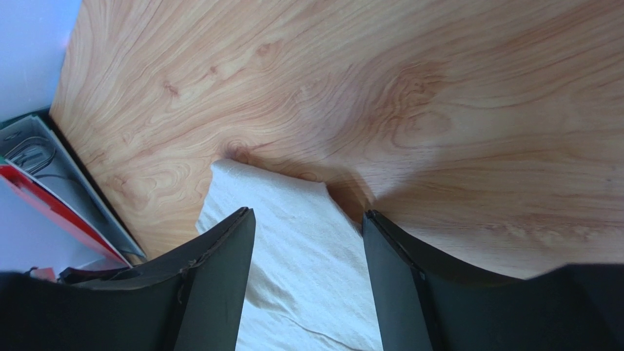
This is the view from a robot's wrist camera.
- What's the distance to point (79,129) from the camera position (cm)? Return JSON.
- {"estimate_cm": 41.9}
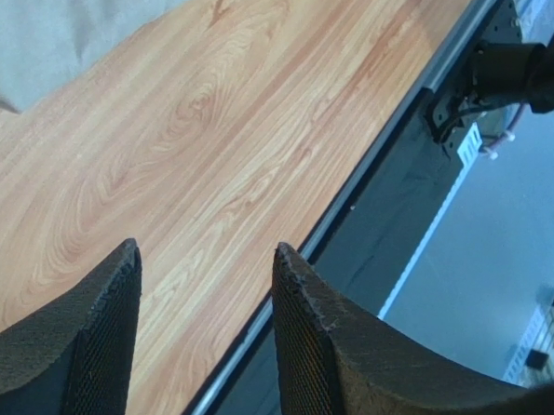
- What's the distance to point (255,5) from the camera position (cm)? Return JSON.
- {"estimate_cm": 43.3}
